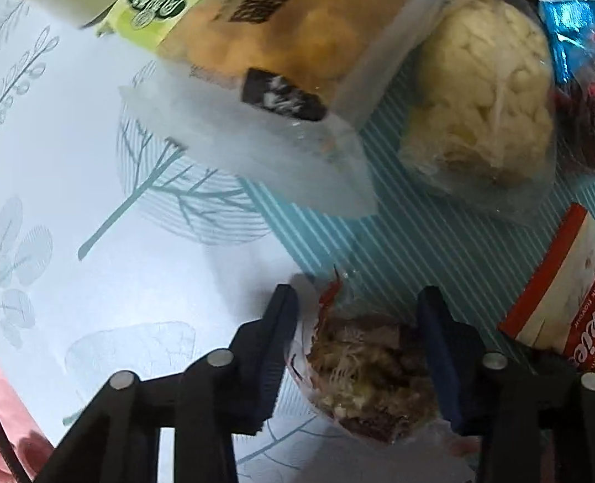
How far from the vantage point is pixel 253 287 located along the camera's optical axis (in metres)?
0.128

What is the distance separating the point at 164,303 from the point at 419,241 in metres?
0.104

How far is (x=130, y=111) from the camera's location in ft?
0.435

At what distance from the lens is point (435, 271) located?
0.409 feet

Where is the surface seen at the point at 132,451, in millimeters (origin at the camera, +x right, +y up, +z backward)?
(-38, -46, -58)

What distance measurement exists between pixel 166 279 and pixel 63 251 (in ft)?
0.193

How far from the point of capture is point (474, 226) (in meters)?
0.124

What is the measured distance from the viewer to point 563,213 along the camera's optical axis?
0.121 metres

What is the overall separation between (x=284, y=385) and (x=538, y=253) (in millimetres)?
121

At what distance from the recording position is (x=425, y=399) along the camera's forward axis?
0.346 ft

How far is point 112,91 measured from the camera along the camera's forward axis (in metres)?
0.133

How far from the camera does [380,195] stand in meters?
0.126

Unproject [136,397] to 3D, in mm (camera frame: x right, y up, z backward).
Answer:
(-41, -39, -72)

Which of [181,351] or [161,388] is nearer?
[161,388]

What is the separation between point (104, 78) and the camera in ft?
0.440

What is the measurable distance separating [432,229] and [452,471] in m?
0.117

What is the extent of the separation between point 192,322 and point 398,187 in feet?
0.316

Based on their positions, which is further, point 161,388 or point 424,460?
point 424,460

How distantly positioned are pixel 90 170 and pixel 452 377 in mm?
159

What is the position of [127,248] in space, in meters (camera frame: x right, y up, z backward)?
(-0.072, -0.004, -0.132)
